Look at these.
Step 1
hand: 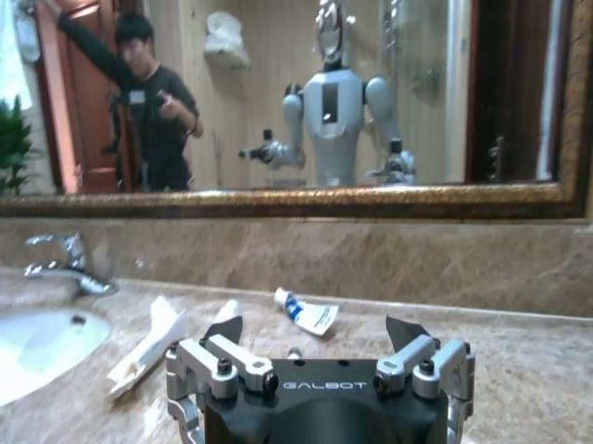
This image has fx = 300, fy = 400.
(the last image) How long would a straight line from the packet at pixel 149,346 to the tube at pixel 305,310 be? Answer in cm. 27.1 cm
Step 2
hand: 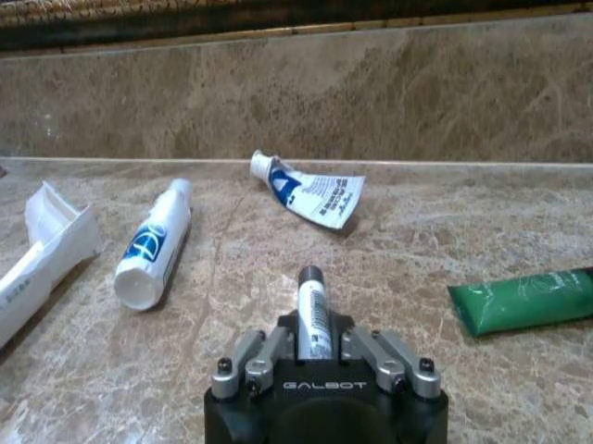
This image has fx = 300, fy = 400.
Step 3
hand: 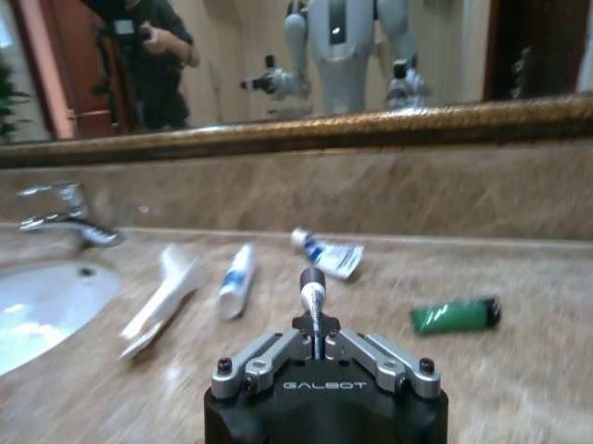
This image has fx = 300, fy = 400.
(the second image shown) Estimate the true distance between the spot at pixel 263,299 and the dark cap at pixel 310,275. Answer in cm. 4.6 cm
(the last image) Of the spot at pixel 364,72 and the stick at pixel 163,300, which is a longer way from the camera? the spot at pixel 364,72
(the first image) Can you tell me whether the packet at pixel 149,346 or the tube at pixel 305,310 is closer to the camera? the packet
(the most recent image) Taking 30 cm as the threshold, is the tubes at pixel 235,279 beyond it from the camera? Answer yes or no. yes
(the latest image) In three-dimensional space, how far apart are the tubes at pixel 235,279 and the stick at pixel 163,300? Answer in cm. 10.1 cm
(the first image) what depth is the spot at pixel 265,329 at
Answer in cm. 55.7 cm
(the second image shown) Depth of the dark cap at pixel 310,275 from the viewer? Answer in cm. 23.2 cm
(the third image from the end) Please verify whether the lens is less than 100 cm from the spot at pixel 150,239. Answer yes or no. yes
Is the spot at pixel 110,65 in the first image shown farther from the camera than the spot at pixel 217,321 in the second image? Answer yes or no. yes
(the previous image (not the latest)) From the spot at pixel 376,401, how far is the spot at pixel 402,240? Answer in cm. 18.7 cm
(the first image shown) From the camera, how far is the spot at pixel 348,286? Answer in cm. 62.9 cm
